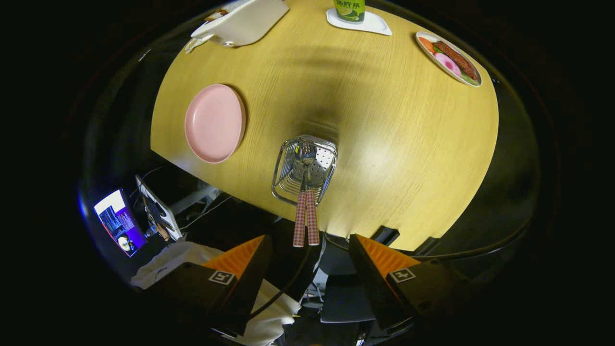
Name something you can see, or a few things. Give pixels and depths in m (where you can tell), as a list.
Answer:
- wooden table [394, 144]: 0.256 m
- pink plate [215, 123]: 0.299 m
- wire cutlery holder [322, 168]

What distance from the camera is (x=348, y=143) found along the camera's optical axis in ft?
0.897

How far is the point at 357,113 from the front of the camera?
9.76 inches

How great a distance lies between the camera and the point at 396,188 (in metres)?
0.289

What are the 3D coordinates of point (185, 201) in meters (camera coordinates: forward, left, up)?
(1.079, 1.135, -0.225)

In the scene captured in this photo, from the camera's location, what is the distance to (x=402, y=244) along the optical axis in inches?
13.60

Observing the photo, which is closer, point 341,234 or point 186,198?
point 341,234

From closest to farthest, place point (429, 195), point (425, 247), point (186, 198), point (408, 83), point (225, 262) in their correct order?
point (225, 262)
point (408, 83)
point (429, 195)
point (425, 247)
point (186, 198)

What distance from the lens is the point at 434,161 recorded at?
0.819 ft

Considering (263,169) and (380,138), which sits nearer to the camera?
(380,138)

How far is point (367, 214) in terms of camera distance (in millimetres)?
325

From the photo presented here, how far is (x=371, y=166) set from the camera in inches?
11.10

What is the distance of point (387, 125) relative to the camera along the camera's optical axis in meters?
0.246

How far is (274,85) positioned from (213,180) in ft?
1.043

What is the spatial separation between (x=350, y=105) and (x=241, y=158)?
260 millimetres

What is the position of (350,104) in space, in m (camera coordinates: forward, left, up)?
(0.243, -0.069, 0.153)

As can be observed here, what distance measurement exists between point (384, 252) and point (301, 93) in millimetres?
298

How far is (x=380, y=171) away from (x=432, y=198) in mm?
159
